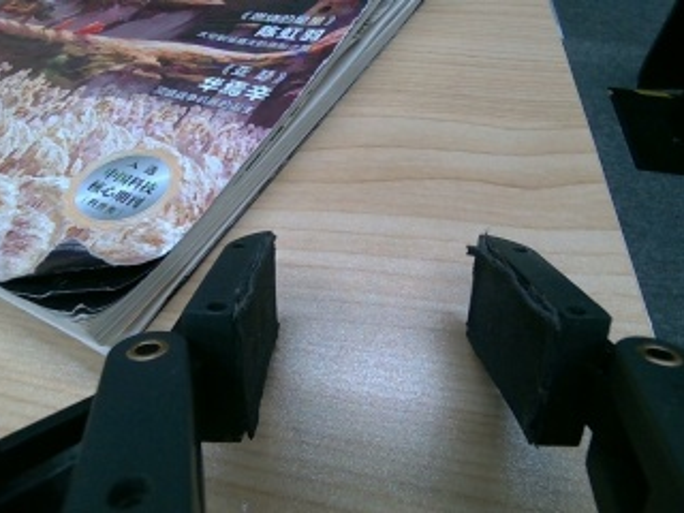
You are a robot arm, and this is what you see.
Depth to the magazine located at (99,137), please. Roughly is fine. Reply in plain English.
It's roughly 13cm from the lens.

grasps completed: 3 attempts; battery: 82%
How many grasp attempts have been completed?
3 grasp attempts have been completed.

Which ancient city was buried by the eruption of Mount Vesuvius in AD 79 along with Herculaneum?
Pompeii was buried by the eruption along with Herculaneum.

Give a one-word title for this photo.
Gripper

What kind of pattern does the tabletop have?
Light wood grain

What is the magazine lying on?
A wooden table

